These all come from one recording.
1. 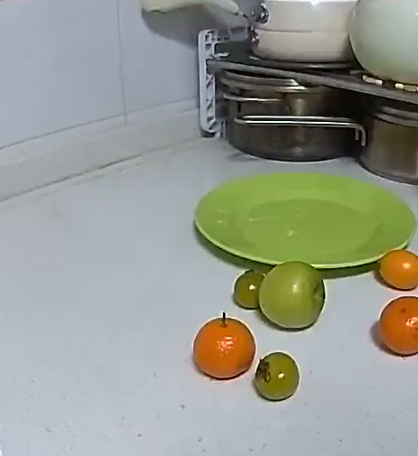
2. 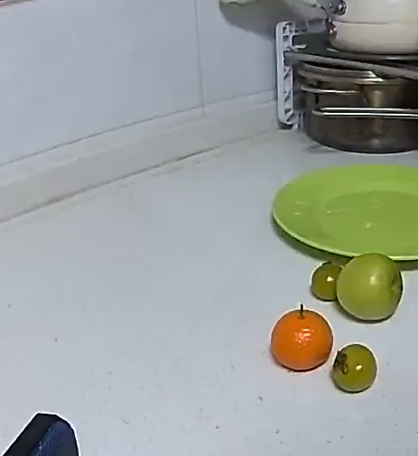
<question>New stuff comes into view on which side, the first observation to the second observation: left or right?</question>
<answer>Left</answer>
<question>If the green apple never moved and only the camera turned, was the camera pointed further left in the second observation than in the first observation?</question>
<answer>Yes</answer>
